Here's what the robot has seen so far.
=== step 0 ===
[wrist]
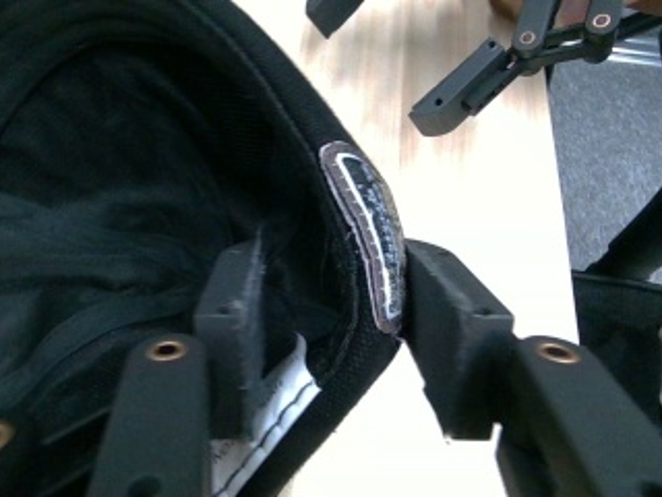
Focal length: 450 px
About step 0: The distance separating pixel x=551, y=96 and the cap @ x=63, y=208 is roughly 1291 millimetres.
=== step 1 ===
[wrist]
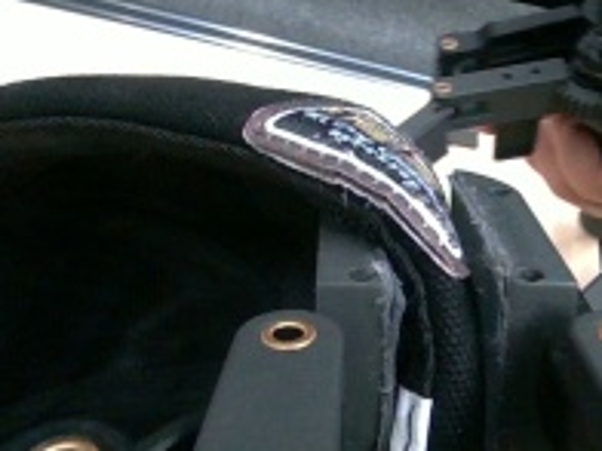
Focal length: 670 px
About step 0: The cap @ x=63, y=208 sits 173 millimetres from the camera.
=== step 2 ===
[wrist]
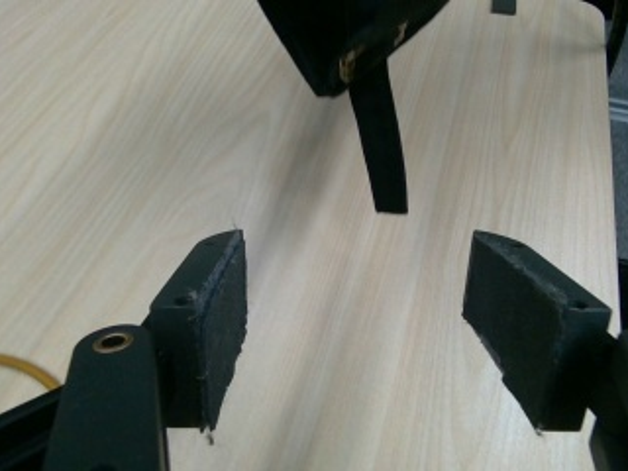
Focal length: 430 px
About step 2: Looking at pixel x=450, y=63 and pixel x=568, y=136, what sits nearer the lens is pixel x=568, y=136.
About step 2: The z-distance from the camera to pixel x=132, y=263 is 251 millimetres.
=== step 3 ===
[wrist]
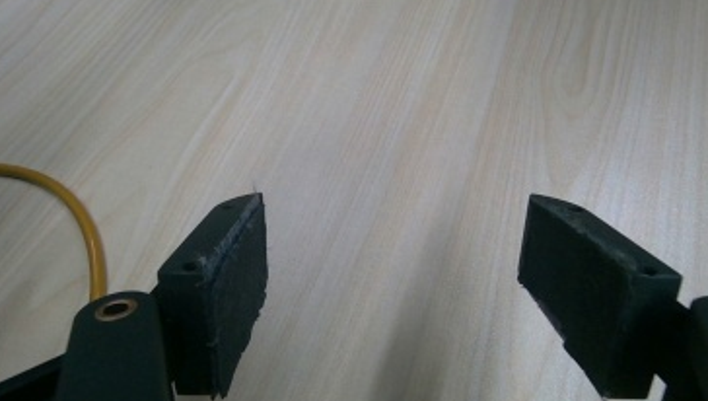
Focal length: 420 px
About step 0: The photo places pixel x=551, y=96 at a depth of 1207 millimetres.
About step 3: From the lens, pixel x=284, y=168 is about 186 millimetres away.
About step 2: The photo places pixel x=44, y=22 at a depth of 393 millimetres.
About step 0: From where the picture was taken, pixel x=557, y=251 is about 218 millimetres away.
